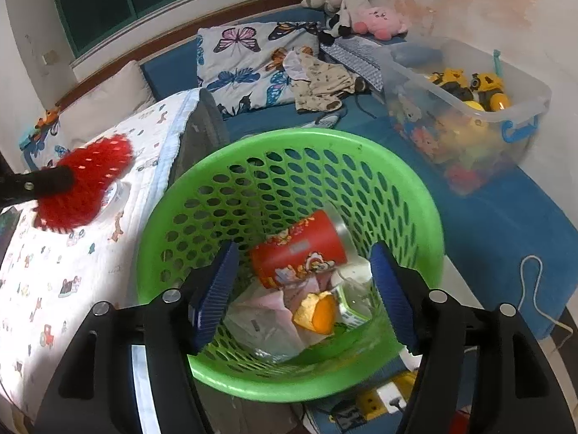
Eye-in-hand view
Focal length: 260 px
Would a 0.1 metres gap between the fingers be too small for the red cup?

nope

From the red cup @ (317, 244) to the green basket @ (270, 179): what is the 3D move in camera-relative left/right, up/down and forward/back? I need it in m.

0.057 to the left / 0.072 up / 0.046 forward

